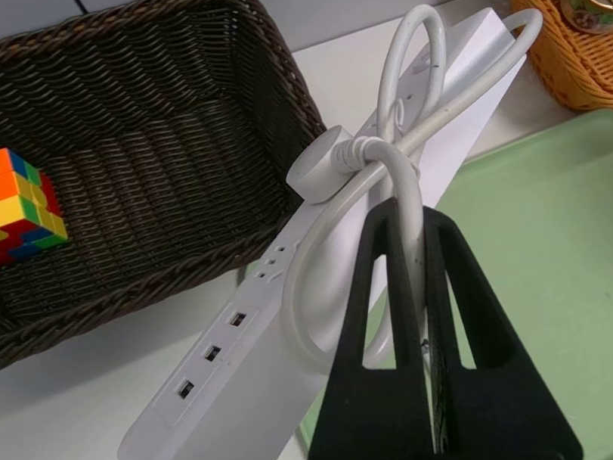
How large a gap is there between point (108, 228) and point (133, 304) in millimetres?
135

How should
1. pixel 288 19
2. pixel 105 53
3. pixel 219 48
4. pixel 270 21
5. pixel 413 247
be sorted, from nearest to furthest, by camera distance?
pixel 413 247 < pixel 270 21 < pixel 105 53 < pixel 219 48 < pixel 288 19

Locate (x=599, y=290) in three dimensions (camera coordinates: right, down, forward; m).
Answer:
(0.247, 0.051, 0.381)

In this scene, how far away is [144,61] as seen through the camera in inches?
15.35

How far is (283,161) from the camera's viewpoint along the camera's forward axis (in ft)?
1.285

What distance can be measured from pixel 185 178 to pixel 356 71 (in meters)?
0.189

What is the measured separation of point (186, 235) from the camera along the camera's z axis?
1.347 feet

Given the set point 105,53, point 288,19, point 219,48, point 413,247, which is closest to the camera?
point 413,247

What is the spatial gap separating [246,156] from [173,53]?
96mm

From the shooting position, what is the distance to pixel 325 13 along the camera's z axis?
43.6 centimetres

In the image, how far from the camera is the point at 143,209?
1.375 feet

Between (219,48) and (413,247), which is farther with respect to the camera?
(219,48)

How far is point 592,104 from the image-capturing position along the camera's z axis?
41.0 cm

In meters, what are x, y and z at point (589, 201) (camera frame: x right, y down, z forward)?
(0.253, -0.026, 0.407)

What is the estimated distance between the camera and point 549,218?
405mm

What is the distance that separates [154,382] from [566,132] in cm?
41.5

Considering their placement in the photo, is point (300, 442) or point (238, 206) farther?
point (238, 206)

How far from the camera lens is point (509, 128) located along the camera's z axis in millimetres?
436

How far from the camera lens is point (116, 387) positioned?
1.277 feet

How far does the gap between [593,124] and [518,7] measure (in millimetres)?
129

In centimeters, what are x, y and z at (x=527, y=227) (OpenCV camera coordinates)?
(19.2, -0.2, 40.3)

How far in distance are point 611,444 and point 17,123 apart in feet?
1.680

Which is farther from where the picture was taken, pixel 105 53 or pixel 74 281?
pixel 74 281
